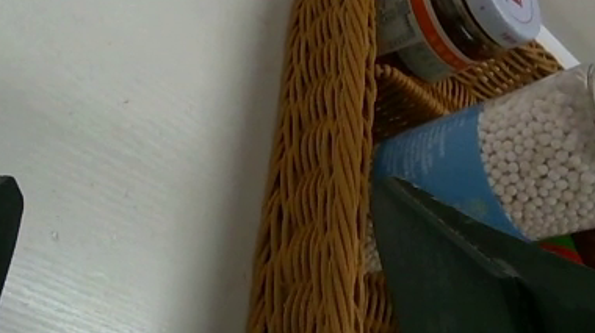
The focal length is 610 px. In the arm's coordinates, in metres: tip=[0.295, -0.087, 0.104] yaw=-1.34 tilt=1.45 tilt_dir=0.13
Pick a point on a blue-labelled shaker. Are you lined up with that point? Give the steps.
Blue-labelled shaker: at (553, 161)
Spot straight below the gripper: (34, 275)
Offset right in the picture ~ 0.130 m
Offset up in the picture ~ 0.033 m
Picture right, in the arm's axes = (cos(yaw), sin(yaw)) = (cos(-1.34), sin(-1.34)) = (0.229, -0.973)
Picture up, in the arm's axes = (-sin(yaw), cos(yaw)) = (0.973, 0.229)
Move = offset right * picture right + offset up * picture up = 0.130 * (0.229, -0.973) + 0.033 * (0.973, 0.229) = (0.062, -0.119) m
Target = tip + move = (0.295, -0.087) + (0.062, -0.119) = (0.357, -0.206) m
Length of the move = sqrt(0.062**2 + (-0.119)**2) = 0.134 m
Lined up (within 0.02 m)? 0.134 >= 0.02, so no
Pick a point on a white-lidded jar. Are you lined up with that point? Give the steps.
White-lidded jar: at (475, 5)
Spot straight below the gripper: (34, 275)
Offset right in the picture ~ 0.161 m
Offset up in the picture ~ 0.137 m
Picture right, in the arm's axes = (cos(yaw), sin(yaw)) = (cos(-1.34), sin(-1.34)) = (0.229, -0.973)
Picture up, in the arm's axes = (-sin(yaw), cos(yaw)) = (0.973, 0.229)
Move = offset right * picture right + offset up * picture up = 0.161 * (0.229, -0.973) + 0.137 * (0.973, 0.229) = (0.170, -0.125) m
Target = tip + move = (0.295, -0.087) + (0.170, -0.125) = (0.465, -0.212) m
Length of the move = sqrt(0.170**2 + (-0.125)**2) = 0.211 m
Lined up (within 0.02 m)? 0.211 >= 0.02, so no
